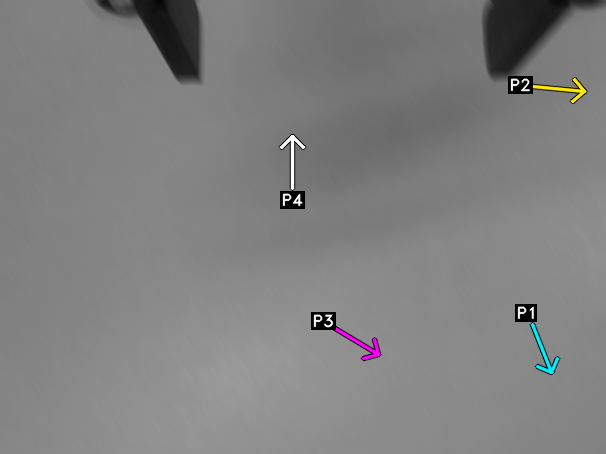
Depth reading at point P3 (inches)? 21.6
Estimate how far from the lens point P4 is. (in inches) 23.4
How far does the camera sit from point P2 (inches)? 23.9
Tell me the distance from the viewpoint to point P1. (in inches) 21.5
